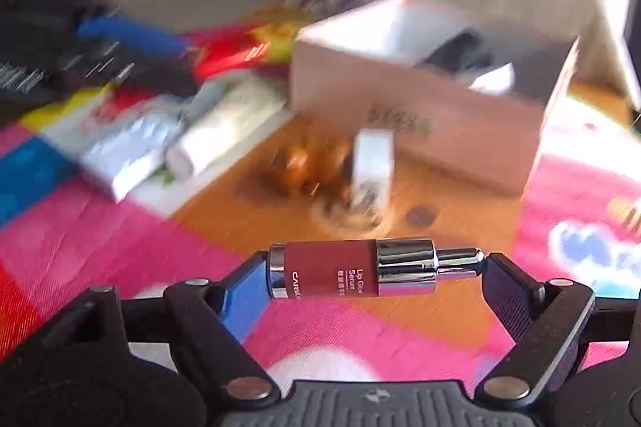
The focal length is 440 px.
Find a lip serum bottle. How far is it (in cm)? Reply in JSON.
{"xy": [347, 267], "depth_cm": 12.9}
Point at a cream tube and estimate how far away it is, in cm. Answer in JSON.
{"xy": [252, 101], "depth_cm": 33.9}
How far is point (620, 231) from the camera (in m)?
0.261
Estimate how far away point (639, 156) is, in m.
0.345
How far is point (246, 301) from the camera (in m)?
0.109
